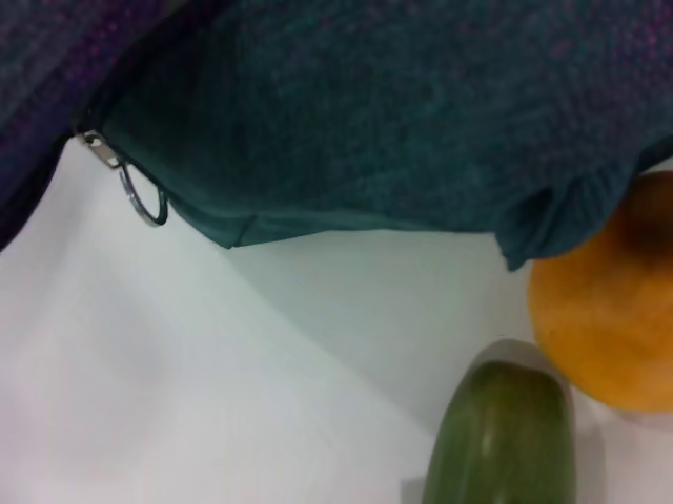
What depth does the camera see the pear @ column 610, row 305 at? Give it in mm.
172
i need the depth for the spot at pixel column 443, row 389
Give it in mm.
245
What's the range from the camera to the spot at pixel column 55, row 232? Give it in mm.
279
